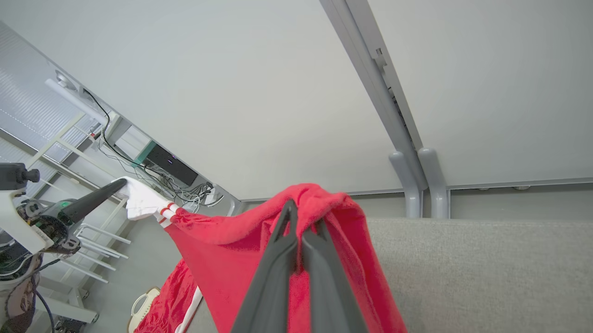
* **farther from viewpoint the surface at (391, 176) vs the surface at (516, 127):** the surface at (391, 176)
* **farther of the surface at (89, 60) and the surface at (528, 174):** the surface at (89, 60)
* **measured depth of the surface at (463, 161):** 0.473 m
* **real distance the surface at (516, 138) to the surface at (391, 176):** 0.261 m
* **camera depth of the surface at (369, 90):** 0.446 m
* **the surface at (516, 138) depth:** 0.390 m
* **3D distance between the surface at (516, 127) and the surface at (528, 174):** 0.119 m
